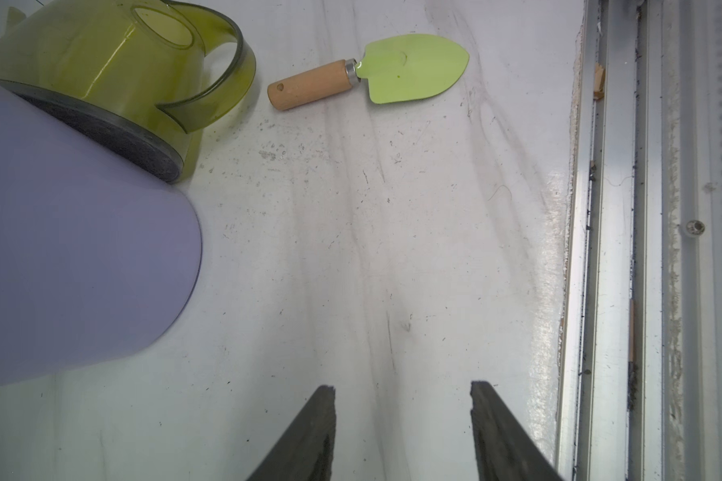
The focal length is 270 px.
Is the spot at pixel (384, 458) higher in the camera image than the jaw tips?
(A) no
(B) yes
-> A
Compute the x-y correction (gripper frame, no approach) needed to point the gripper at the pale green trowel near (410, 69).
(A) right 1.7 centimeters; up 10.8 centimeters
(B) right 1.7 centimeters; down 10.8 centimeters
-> A
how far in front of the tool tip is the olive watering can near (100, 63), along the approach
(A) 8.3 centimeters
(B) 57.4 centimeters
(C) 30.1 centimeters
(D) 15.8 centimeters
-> D
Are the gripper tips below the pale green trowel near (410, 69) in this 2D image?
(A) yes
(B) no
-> A
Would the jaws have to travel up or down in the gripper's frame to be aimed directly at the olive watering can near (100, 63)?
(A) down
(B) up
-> B
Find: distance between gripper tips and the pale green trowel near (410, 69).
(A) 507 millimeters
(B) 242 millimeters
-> B
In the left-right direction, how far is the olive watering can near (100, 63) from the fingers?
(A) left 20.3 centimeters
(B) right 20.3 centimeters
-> A
